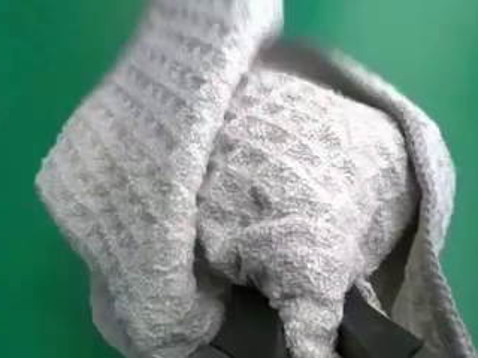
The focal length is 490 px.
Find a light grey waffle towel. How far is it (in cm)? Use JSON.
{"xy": [250, 169], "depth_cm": 9.9}
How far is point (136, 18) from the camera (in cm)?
25.9
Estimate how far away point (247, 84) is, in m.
0.117
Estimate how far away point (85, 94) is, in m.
0.233
